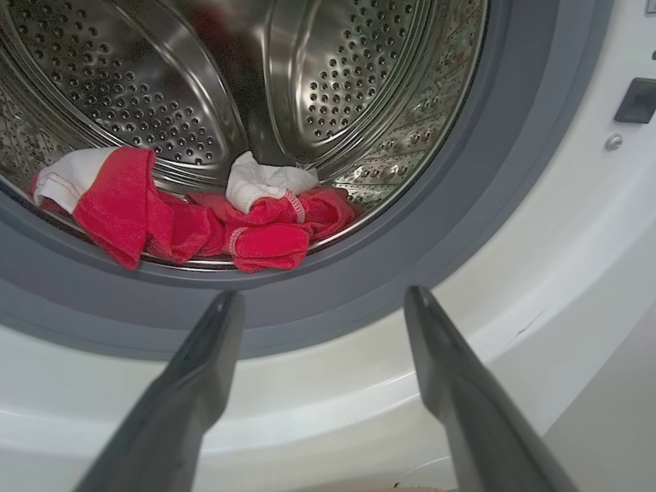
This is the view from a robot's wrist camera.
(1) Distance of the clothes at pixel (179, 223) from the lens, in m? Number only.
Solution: 0.262
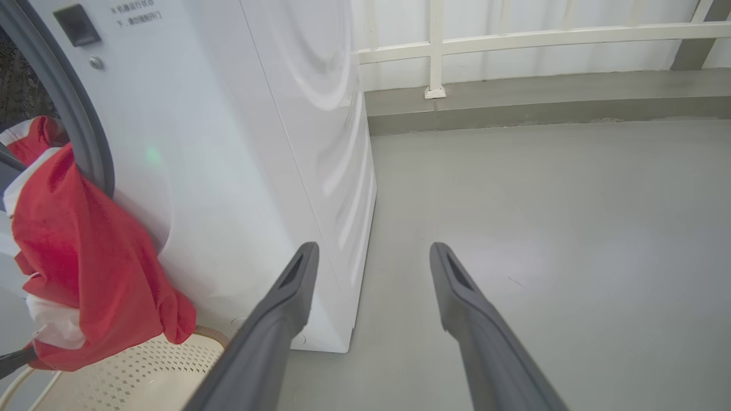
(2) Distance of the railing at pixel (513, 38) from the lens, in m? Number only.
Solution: 0.840
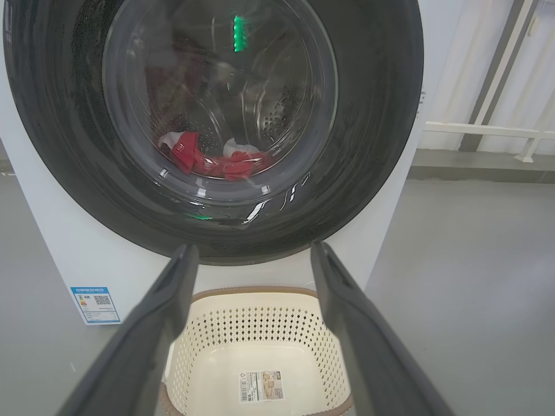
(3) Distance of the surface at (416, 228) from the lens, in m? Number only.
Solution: 1.035
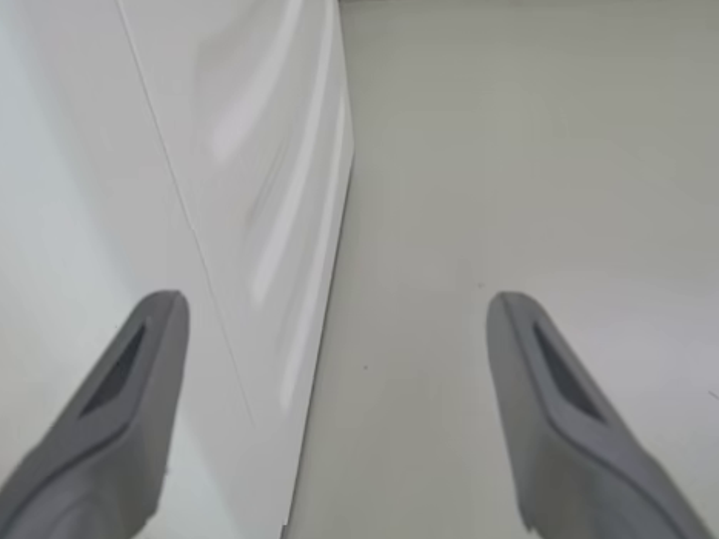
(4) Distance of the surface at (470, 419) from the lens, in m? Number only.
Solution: 0.506
